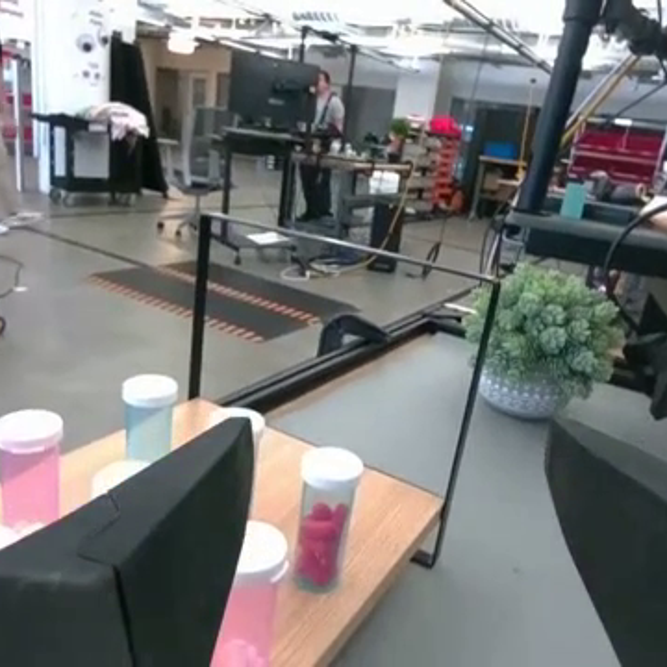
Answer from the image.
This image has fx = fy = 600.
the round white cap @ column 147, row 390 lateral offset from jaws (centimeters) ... left 12.7
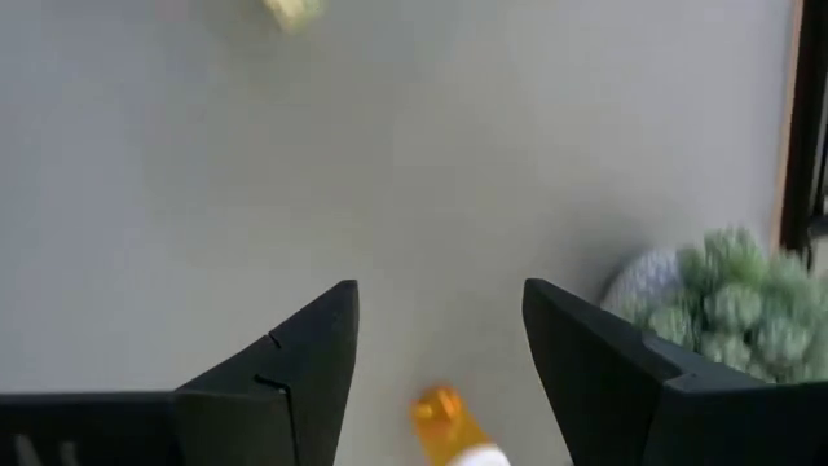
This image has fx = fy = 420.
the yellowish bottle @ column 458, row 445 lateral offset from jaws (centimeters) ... right 1.8
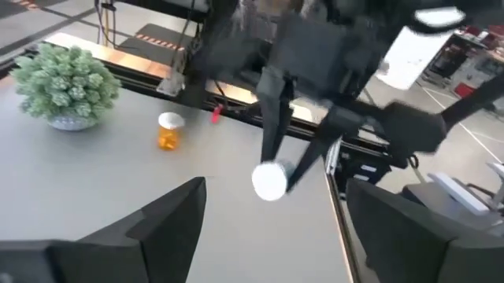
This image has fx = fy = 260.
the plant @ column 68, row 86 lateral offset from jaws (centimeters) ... left 29.8
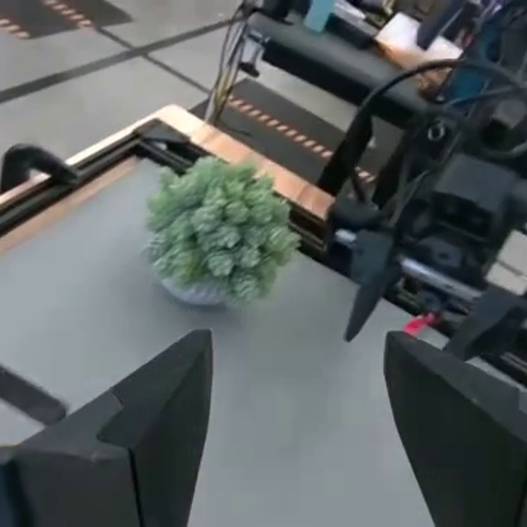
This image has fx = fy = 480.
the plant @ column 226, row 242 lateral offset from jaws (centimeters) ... left 3.7
